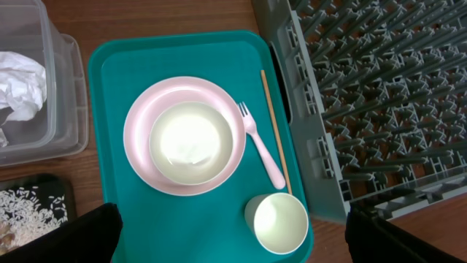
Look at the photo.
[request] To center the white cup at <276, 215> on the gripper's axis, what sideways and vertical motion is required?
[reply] right: 65 millimetres, down: 204 millimetres
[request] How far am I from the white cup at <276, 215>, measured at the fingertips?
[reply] 294 millimetres
